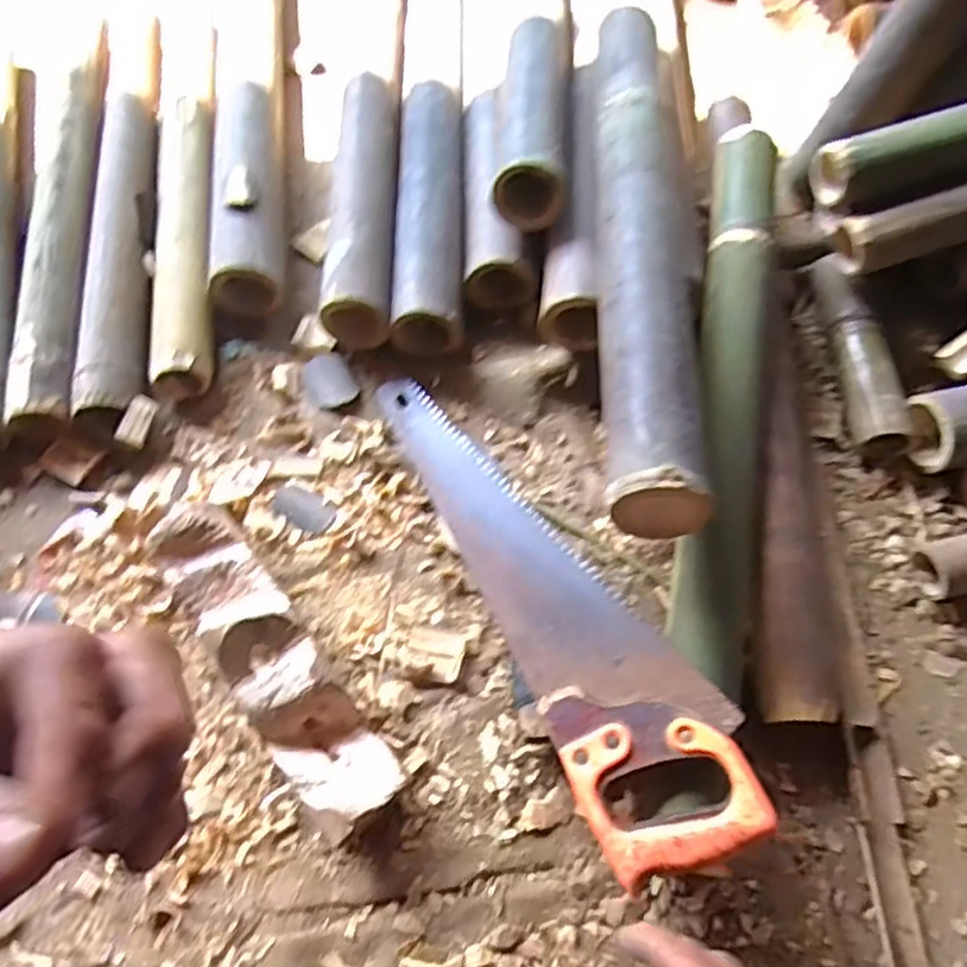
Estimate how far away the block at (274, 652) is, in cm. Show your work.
Edge pixels: (165, 513), (370, 811)
Actual span ≈ 29.6 cm
Span in pixels = sqrt((370 - 165)^2 + (811 - 513)^2) = 362 px
Focal length ≈ 750 px
Distance from the camera = focal length * actual span / span in pixels = 750 * 29.6 / 362 = 61.3 cm
